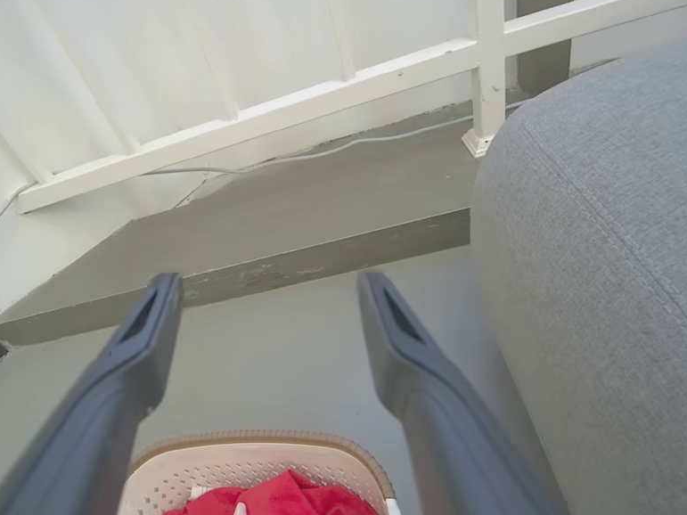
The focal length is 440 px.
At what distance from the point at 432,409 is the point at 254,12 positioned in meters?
0.726

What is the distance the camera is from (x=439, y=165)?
770mm

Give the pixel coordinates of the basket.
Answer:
(208, 470)

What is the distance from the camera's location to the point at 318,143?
911mm

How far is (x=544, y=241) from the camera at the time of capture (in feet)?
1.057

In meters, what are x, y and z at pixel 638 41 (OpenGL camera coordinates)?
(0.512, 0.381, -0.854)

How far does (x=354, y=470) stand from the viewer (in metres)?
0.392

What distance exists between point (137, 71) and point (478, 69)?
55.7 centimetres

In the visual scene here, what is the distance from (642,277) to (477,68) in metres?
0.515

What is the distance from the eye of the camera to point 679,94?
314 millimetres

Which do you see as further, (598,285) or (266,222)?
(266,222)

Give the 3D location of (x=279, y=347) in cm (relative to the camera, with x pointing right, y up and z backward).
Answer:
(-9.5, -13.4, -64.9)

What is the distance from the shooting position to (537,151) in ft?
1.156

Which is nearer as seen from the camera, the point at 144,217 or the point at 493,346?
the point at 493,346

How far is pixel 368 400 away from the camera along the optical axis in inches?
22.03

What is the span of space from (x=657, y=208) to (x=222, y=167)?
77.3cm

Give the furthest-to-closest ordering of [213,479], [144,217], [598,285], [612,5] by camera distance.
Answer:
[144,217], [612,5], [213,479], [598,285]

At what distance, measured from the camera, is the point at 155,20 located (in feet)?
2.164
